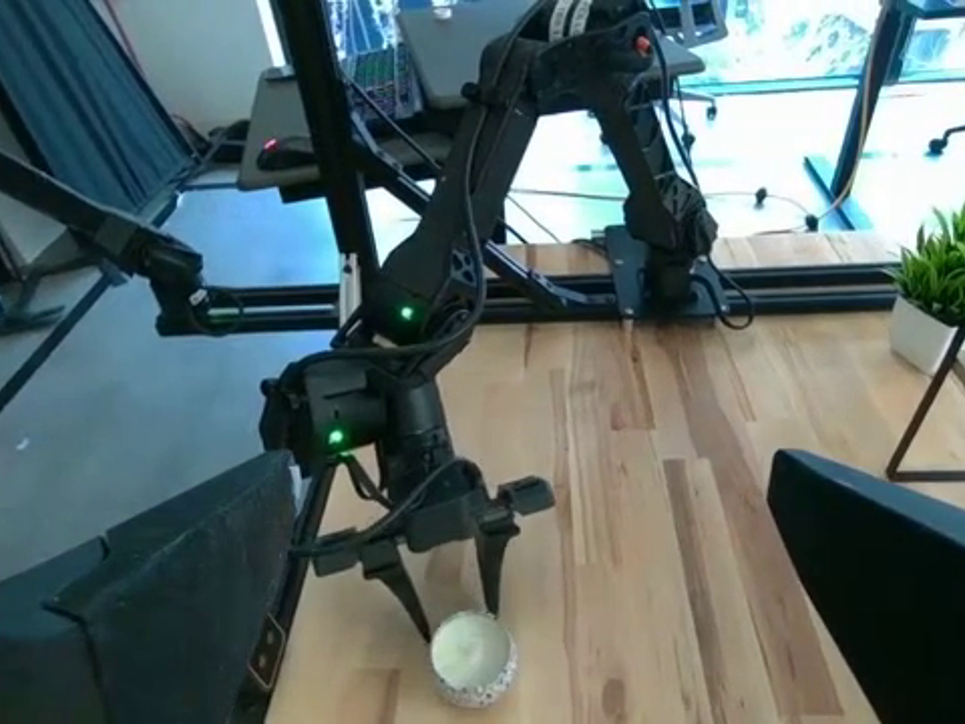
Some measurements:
### where's the patterned cup from the tool tip, lateral vertical and depth
A: left: 2 centimeters, up: 30 centimeters, forward: 27 centimeters
B: left: 2 centimeters, down: 30 centimeters, forward: 27 centimeters
B

